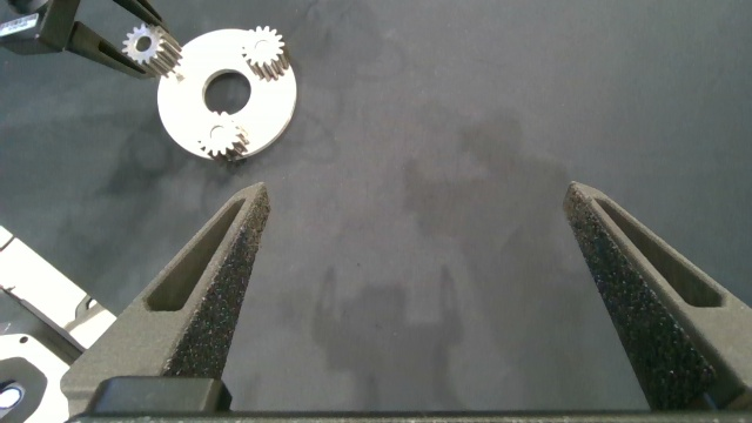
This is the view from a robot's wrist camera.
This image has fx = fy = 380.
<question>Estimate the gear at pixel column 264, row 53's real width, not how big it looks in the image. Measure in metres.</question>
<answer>0.04 metres</answer>
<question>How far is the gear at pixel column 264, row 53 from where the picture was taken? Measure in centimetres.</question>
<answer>37 centimetres</answer>
